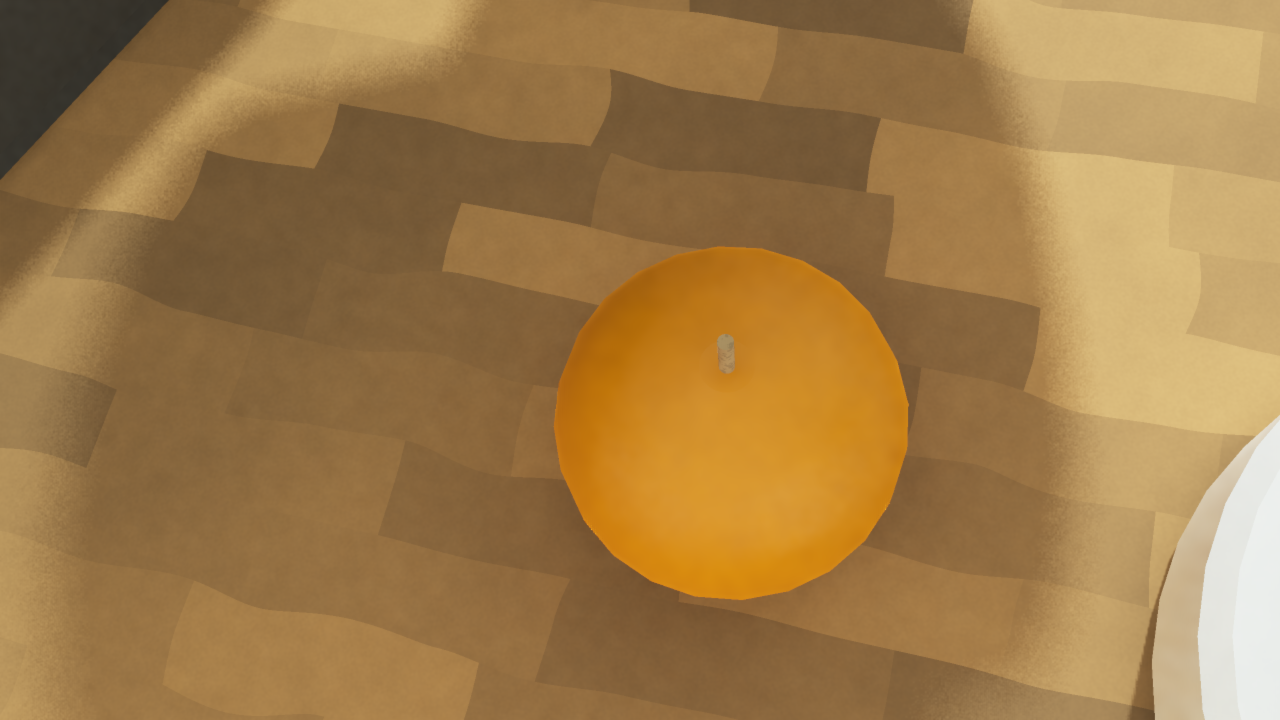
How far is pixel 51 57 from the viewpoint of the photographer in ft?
0.94

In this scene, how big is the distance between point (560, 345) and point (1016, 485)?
3.60 inches

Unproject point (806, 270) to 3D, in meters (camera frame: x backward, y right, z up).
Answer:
(-0.229, 0.027, 0.015)

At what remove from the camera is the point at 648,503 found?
0.22 m

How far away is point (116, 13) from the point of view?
0.977ft

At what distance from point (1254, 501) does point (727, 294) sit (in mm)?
90

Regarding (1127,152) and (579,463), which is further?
(1127,152)

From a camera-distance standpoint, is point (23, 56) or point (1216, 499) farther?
point (23, 56)

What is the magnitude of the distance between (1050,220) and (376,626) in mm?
153

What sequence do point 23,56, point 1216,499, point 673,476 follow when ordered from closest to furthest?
1. point 673,476
2. point 1216,499
3. point 23,56

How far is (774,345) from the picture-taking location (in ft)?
0.70

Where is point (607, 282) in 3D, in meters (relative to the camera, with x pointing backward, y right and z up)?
(-0.280, -0.007, 0.016)

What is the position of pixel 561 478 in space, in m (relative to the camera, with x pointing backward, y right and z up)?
(-0.267, -0.015, -0.023)

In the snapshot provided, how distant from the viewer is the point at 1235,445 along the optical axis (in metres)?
0.26

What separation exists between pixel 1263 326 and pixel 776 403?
0.373 ft

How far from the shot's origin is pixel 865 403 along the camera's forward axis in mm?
217

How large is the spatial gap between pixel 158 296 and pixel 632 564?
0.402 ft

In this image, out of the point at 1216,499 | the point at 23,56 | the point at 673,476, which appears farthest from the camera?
the point at 23,56

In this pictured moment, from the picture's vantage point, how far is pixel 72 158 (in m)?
0.30

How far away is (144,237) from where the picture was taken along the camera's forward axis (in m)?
0.29

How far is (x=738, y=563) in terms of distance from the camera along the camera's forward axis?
21.8cm

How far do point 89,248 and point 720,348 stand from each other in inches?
6.18

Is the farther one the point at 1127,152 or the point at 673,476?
the point at 1127,152
